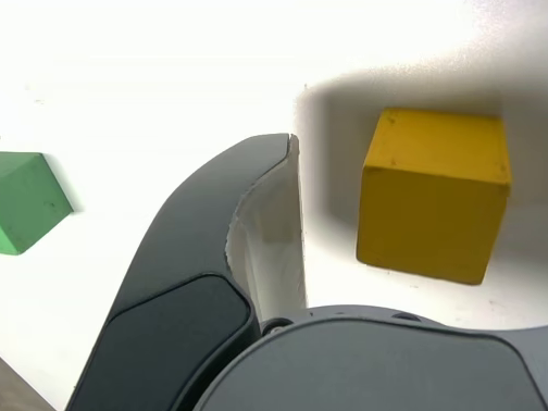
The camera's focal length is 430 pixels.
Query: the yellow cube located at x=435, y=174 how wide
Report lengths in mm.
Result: 40
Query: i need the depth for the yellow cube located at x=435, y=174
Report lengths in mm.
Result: 118
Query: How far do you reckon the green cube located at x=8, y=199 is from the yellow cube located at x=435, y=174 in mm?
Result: 208
